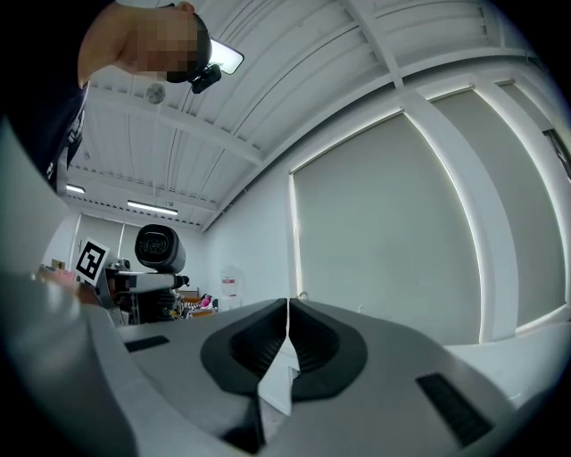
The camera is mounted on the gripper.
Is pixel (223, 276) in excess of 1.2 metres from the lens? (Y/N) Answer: Y
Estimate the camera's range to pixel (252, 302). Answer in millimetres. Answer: around 1751 millimetres
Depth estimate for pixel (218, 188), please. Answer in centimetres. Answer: around 258.3 centimetres
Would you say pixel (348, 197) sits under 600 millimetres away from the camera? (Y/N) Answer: N
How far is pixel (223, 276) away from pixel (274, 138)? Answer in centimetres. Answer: around 220.8 centimetres
